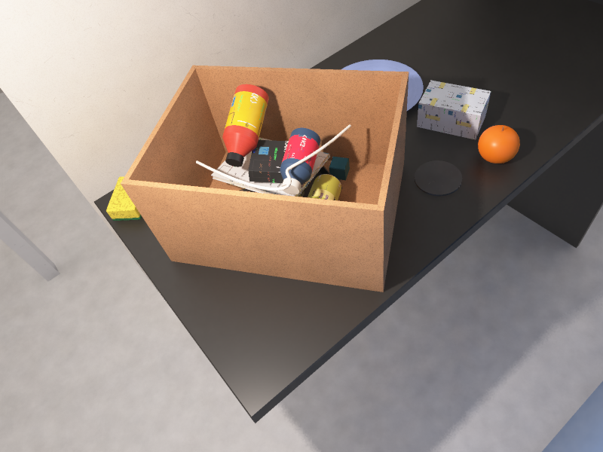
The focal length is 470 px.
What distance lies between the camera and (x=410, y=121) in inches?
40.62

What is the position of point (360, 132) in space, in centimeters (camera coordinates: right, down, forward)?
(11.4, -18.0, 90.7)

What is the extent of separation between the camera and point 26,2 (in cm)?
80.2

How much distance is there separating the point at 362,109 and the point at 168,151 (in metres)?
0.356

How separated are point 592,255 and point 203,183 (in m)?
1.498

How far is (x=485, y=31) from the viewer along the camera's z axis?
1.194 m

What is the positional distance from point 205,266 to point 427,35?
836mm

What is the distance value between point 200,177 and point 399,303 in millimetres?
1027

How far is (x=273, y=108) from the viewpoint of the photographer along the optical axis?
0.911 metres

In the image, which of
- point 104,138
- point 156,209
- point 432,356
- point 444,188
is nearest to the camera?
point 156,209

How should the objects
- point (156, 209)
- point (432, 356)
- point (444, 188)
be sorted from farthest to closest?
1. point (432, 356)
2. point (444, 188)
3. point (156, 209)

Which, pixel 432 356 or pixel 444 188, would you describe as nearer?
pixel 444 188

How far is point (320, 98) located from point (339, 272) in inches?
12.78

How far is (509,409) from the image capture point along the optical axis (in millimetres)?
1453

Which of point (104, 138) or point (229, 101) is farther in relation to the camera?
point (104, 138)

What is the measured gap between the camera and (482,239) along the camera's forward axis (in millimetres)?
1832

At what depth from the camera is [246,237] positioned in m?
0.756

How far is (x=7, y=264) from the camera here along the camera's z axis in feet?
6.839

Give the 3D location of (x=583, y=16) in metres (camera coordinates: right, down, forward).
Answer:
(0.705, -0.522, 1.173)

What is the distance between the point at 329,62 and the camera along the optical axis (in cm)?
120.5

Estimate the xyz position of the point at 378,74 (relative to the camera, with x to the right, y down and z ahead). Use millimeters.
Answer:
(130, -255, 793)

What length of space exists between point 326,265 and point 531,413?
1073 mm
